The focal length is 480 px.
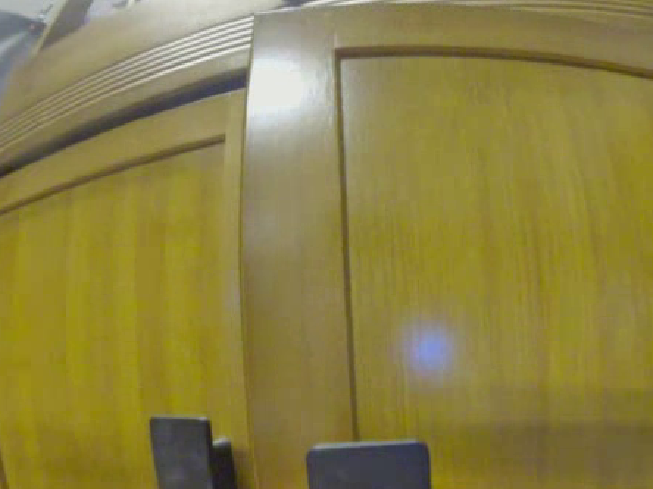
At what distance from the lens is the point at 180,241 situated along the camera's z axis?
0.598 feet

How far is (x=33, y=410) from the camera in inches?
7.36

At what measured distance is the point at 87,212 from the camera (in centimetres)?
20.0

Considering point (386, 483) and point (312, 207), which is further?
point (312, 207)

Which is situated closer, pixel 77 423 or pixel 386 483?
pixel 386 483

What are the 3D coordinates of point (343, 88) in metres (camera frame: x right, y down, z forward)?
(0.004, -0.060, 0.150)

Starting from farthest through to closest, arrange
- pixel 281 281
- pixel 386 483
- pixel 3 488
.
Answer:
1. pixel 3 488
2. pixel 281 281
3. pixel 386 483

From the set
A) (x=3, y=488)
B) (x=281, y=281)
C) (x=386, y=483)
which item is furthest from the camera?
(x=3, y=488)

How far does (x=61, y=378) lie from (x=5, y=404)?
2.00 inches

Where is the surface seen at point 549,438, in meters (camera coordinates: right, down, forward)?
(0.063, 0.059, 0.110)

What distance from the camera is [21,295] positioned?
0.20 meters

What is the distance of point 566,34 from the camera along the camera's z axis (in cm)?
14.5

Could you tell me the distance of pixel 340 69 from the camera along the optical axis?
152 mm

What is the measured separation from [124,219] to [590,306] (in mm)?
181

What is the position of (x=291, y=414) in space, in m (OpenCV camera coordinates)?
(-0.010, 0.052, 0.120)

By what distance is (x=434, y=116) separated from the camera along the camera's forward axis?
14.2cm

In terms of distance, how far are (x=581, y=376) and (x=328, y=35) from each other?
153mm

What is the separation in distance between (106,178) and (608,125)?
0.20 meters

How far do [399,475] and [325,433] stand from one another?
0.106 feet

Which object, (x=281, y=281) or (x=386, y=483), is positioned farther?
(x=281, y=281)

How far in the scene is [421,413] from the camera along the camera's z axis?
0.388 ft

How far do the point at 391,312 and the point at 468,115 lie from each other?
0.07m

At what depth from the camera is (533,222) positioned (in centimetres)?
12.7
